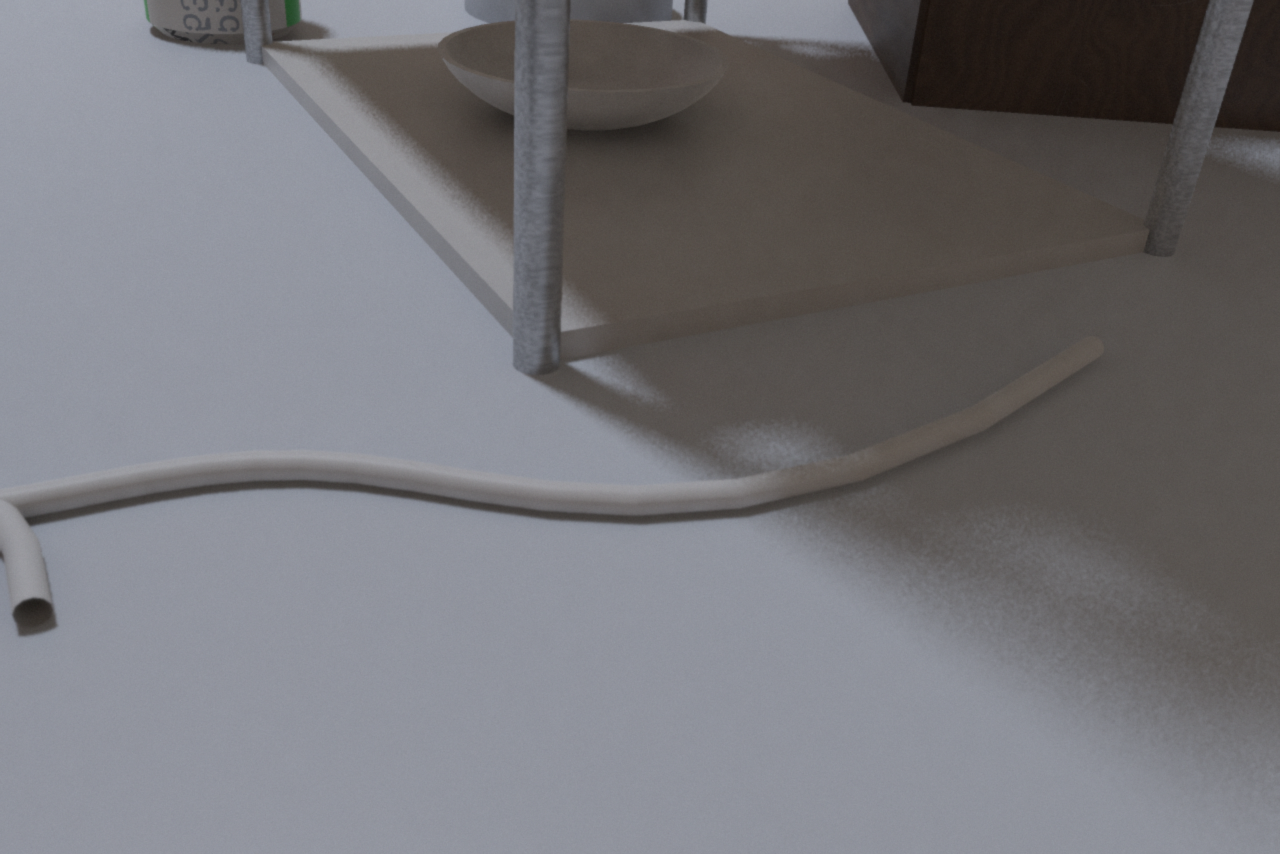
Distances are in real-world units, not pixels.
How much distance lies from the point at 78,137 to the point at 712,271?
24.8cm

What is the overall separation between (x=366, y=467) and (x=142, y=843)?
93 millimetres

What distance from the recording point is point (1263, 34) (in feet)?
1.677

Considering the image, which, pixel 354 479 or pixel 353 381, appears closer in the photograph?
pixel 354 479

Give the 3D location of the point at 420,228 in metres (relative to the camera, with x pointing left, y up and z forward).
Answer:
(0.068, 0.061, 0.365)

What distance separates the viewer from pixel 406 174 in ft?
1.283

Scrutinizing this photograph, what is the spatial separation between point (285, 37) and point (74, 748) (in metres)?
0.461

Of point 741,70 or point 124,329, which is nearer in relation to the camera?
point 124,329

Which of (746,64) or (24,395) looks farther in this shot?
(746,64)

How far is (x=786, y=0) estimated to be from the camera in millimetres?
722

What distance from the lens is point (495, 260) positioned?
0.335 m

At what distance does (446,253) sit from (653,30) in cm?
19.6

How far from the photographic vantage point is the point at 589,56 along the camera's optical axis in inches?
19.58

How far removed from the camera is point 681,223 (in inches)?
14.49

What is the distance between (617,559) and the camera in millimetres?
232

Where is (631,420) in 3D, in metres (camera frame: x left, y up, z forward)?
(0.002, 0.002, 0.279)

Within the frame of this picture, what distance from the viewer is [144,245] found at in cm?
34.8
